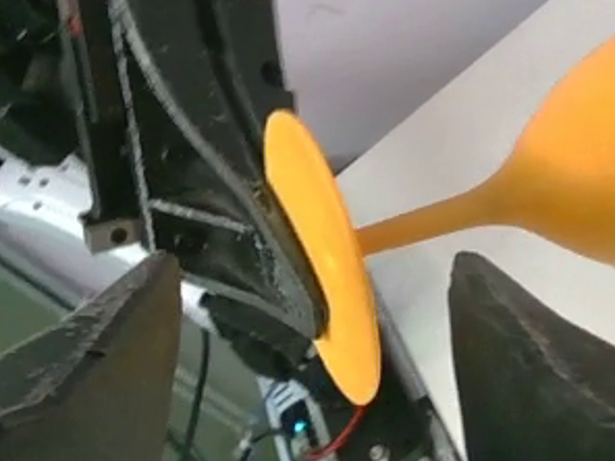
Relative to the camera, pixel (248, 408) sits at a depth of 75.8 cm.
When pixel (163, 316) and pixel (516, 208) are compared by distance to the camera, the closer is pixel (163, 316).
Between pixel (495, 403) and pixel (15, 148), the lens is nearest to pixel (495, 403).
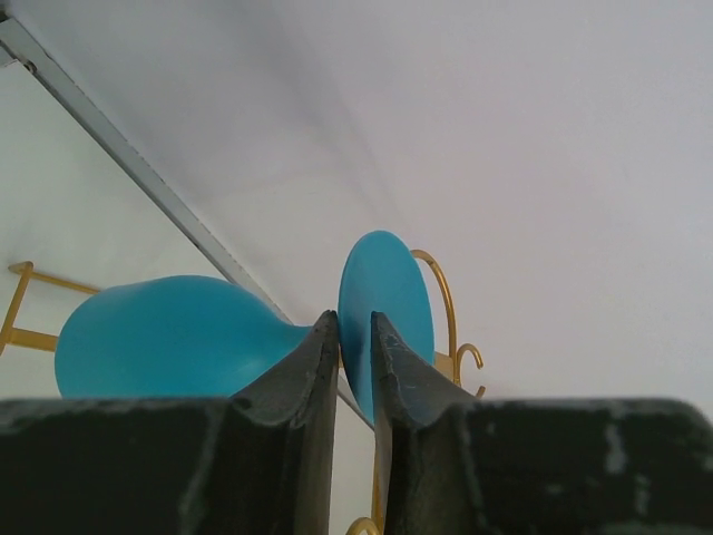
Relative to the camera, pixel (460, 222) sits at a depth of 39.2 cm.
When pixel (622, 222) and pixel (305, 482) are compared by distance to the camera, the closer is pixel (305, 482).
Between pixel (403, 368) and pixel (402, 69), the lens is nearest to pixel (403, 368).
